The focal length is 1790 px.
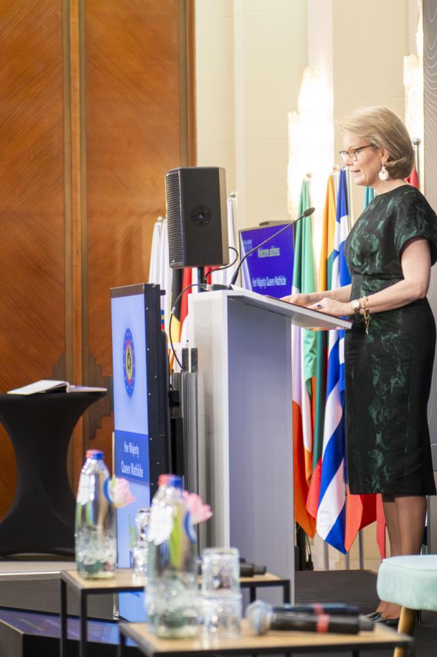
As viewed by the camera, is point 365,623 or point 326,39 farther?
point 326,39

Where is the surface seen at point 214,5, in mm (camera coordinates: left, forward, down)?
(25, 12203, -2206)

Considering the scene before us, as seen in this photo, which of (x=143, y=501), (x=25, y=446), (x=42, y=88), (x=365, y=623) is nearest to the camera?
(x=365, y=623)

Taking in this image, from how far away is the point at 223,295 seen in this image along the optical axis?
5244 millimetres

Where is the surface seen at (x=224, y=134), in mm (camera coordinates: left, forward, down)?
(-43, 12203, -1324)

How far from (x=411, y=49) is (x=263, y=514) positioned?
527 centimetres

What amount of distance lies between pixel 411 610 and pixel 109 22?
816 centimetres

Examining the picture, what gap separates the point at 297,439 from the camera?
9.20 metres

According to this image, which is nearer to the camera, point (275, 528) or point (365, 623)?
point (365, 623)

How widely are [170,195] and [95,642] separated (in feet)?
5.70

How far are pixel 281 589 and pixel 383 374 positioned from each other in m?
0.90

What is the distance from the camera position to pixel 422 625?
20.1ft

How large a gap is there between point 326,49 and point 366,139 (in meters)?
5.11

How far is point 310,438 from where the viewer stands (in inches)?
357

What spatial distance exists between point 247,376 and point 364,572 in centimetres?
246

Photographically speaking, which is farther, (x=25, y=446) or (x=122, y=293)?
(x=25, y=446)

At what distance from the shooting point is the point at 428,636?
228 inches

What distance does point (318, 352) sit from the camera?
29.3 feet

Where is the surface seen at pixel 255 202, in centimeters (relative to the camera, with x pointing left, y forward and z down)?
(-24, 1176, -83)

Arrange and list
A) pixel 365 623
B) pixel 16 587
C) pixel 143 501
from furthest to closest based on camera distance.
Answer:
pixel 16 587 → pixel 143 501 → pixel 365 623

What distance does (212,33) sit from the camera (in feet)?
40.1

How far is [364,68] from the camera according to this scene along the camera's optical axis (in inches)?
411

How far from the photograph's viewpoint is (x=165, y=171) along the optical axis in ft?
40.4
